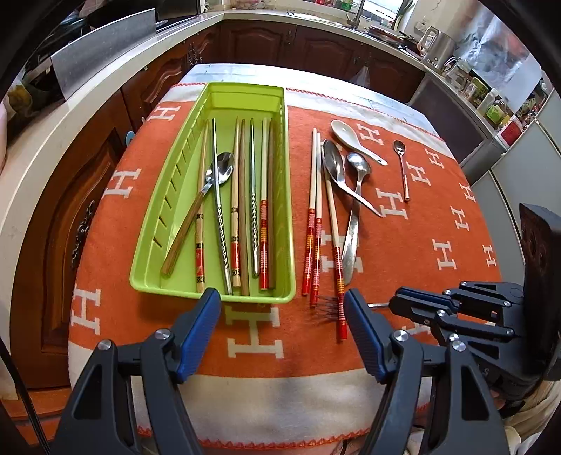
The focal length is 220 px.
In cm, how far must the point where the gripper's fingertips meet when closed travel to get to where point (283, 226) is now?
6.0

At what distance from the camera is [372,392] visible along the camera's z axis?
15.4 centimetres

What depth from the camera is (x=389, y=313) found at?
192 millimetres

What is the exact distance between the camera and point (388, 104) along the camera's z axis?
0.43 m

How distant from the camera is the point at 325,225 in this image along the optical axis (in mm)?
224

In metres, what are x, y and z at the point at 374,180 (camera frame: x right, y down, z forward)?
(0.132, -0.079, 0.270)

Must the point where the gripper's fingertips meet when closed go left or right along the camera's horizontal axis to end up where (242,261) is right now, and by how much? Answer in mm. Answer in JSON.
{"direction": "left", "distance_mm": 32}

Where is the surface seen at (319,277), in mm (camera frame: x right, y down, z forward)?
(38, 38, 198)

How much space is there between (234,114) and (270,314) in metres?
0.28

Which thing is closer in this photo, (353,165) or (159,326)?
(159,326)

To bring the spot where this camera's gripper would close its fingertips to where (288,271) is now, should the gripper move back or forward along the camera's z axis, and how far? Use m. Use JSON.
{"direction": "forward", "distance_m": 0.022}

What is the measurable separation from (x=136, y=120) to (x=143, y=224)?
0.36m

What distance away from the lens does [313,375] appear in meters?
0.16

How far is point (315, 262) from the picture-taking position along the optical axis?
20.0cm

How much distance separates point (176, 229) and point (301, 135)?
0.21m

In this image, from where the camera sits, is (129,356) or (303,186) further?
(303,186)

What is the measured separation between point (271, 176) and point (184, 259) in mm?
128

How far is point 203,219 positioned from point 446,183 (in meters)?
0.42

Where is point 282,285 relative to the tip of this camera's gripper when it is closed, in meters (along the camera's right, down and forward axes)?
(0.003, 0.002, 0.034)

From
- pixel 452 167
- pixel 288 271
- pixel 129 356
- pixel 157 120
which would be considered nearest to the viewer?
pixel 129 356

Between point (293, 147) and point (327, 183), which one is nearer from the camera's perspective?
point (327, 183)

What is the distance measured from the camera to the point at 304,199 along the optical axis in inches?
9.23

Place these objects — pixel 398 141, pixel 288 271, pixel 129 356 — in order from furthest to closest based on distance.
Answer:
pixel 398 141 → pixel 288 271 → pixel 129 356

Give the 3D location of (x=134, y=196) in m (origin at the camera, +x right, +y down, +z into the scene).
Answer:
(-0.163, -0.047, 0.201)

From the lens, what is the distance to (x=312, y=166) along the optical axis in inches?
10.03

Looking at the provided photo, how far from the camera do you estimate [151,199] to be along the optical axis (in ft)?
0.50

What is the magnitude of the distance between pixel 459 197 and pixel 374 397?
1.283 ft
